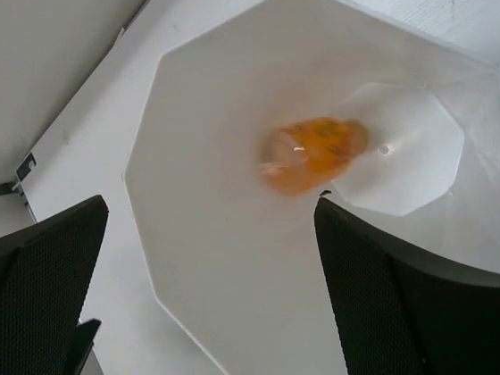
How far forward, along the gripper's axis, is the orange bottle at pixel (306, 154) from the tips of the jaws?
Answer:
Around 0.137 m to go.
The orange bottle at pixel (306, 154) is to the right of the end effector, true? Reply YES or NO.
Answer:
YES
